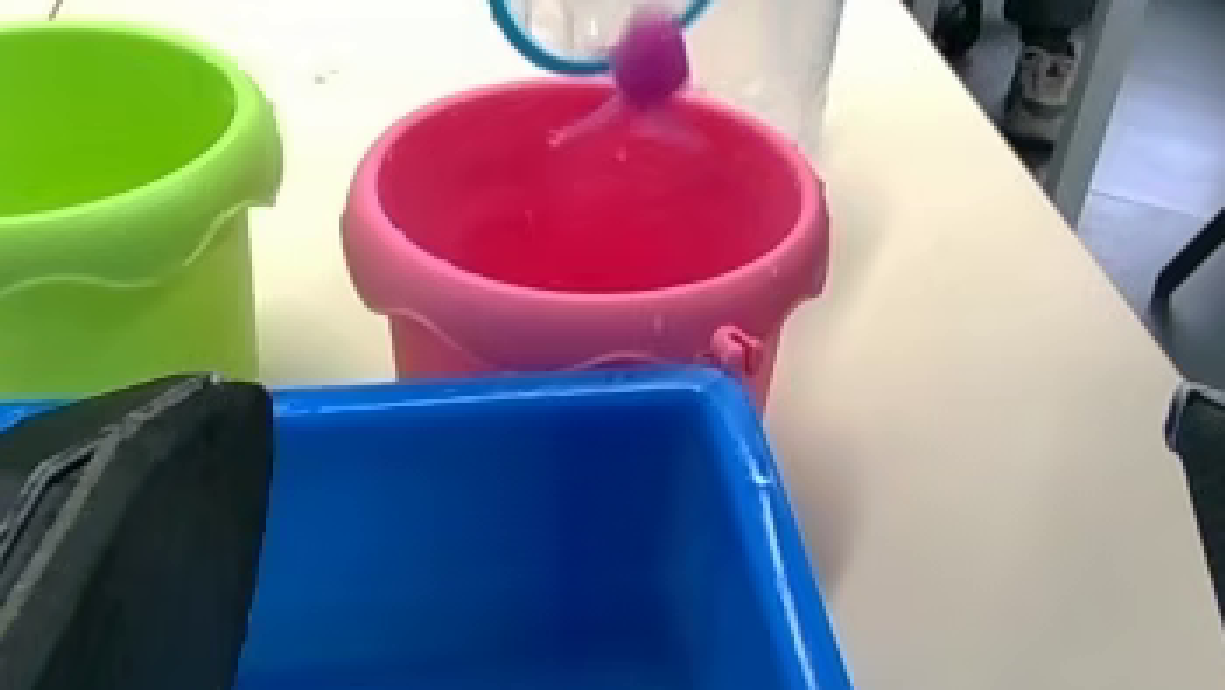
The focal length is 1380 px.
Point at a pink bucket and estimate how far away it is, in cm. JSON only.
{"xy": [512, 246], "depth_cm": 35.5}
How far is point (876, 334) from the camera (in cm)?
42.8
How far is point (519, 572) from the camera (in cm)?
27.5
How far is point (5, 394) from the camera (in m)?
0.299
